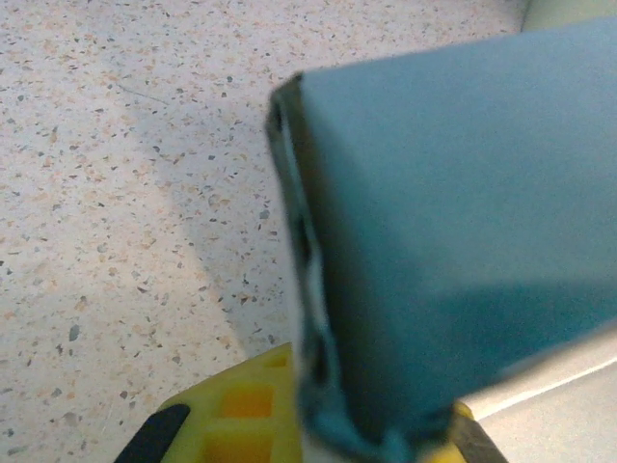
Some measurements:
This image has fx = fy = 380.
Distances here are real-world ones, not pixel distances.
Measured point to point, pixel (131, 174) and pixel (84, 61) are 0.077m apart.
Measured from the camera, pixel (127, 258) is 0.150m away.
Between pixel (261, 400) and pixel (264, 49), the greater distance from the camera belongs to pixel (264, 49).
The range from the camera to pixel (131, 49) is 0.201m.
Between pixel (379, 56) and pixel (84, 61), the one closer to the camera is pixel (84, 61).
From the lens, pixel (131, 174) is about 0.167m away.
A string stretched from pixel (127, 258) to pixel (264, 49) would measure 0.140m.
